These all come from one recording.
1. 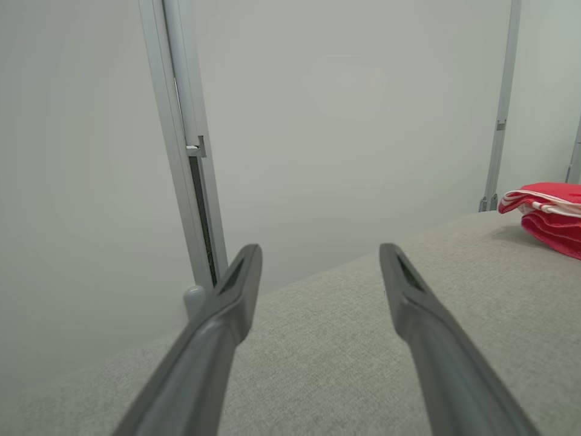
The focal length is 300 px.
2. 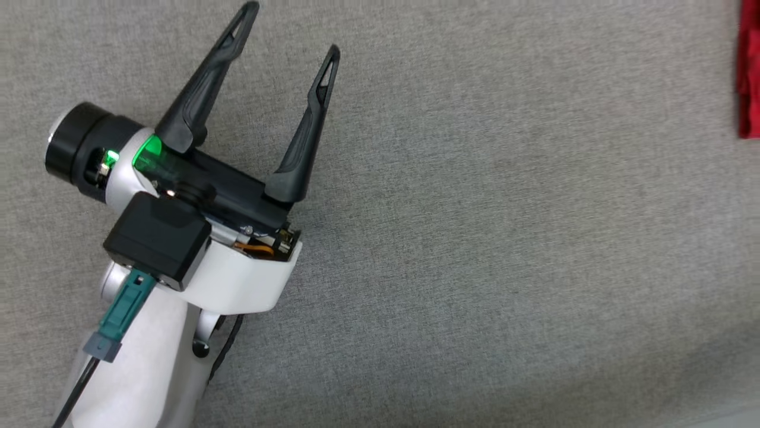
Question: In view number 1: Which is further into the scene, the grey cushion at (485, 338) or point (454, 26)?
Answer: Point (454, 26).

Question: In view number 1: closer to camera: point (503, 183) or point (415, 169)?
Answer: Point (415, 169).

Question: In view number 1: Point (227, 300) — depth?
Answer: 3.2 inches.

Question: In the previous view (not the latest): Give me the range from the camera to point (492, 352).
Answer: 7.4 inches.

